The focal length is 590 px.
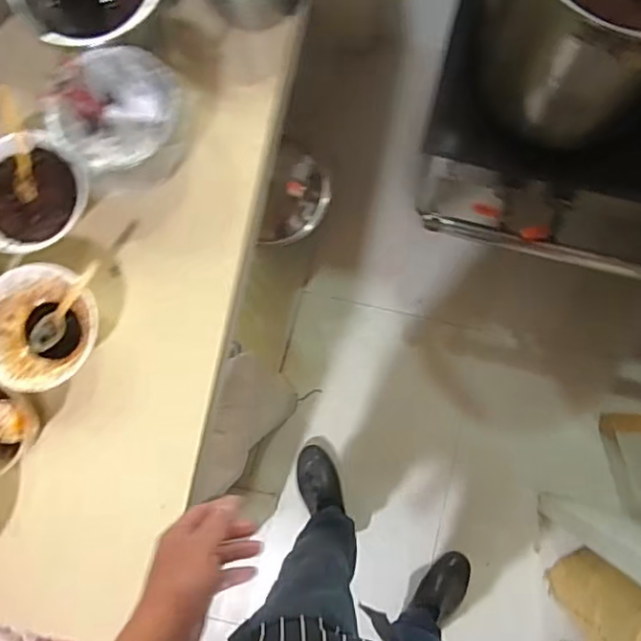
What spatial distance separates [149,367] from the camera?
669 mm

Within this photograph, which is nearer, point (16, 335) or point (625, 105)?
point (16, 335)

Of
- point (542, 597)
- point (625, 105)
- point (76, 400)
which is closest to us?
point (76, 400)

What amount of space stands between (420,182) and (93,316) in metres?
0.922

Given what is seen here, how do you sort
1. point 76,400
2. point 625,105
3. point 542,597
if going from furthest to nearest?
point 542,597 > point 625,105 > point 76,400

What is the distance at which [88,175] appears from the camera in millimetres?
677

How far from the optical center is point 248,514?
1.335 m

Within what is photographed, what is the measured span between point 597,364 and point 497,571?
0.538m

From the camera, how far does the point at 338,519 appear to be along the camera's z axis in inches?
50.01

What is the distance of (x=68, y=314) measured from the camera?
0.679 m

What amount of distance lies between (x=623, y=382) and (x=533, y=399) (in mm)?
213

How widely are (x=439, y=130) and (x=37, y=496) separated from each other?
0.850 meters

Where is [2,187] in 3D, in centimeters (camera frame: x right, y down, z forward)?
(-35.7, -15.0, 70.0)

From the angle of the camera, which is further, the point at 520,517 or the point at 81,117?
the point at 520,517

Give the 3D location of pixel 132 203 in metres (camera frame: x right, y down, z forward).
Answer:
(-0.215, -0.135, 0.708)

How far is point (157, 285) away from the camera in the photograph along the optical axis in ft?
2.276

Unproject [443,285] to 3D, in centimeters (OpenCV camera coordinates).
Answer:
(29.0, -8.0, 136.5)

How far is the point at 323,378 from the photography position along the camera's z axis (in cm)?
139.2

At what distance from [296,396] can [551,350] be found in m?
0.608

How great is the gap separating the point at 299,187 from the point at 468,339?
20.49 inches

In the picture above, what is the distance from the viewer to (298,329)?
1.411 metres

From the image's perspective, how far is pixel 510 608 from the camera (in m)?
1.305
